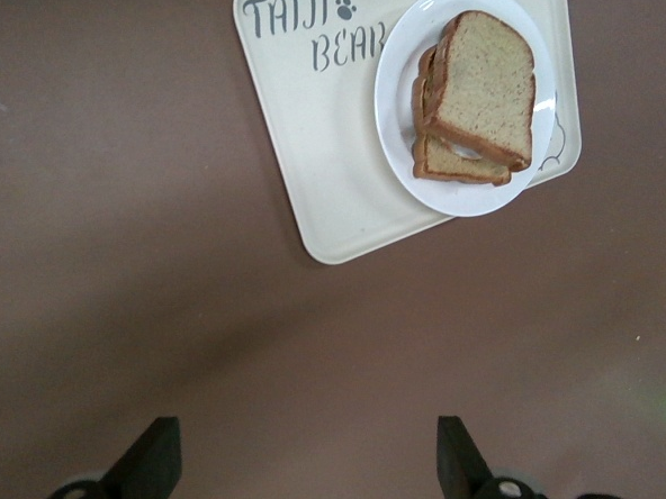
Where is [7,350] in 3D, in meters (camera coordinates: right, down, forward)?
(-0.259, 0.080, 0.344)

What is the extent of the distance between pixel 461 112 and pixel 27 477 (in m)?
0.488

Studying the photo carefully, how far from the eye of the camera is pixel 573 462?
63.5 centimetres

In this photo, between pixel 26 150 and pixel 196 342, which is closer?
pixel 26 150

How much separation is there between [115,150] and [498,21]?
0.371 meters

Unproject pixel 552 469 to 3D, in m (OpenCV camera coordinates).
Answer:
(0.321, 0.322, 0.619)

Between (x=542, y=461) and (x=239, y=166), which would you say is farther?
(x=542, y=461)

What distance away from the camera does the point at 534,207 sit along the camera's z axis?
0.531 meters

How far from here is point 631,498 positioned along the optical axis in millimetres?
710

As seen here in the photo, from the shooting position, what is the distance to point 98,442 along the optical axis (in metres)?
0.379

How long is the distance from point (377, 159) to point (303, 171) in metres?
0.081

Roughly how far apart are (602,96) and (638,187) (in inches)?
5.75

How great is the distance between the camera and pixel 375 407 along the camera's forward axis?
1.589 feet

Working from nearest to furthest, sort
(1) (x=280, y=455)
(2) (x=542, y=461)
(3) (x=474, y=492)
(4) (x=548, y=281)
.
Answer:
(3) (x=474, y=492)
(1) (x=280, y=455)
(4) (x=548, y=281)
(2) (x=542, y=461)

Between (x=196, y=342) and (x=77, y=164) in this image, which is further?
(x=196, y=342)

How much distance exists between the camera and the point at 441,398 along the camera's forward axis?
519mm

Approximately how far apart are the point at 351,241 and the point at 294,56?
18.0cm

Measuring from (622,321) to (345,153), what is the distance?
0.502 m

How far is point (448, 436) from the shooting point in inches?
5.20

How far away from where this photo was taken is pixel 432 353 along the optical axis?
50.4 centimetres

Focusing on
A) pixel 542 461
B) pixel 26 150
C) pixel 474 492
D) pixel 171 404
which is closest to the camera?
pixel 474 492

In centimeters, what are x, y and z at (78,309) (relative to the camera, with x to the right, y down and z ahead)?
(-21.0, 5.0, 35.8)

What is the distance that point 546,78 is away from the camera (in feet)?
1.624
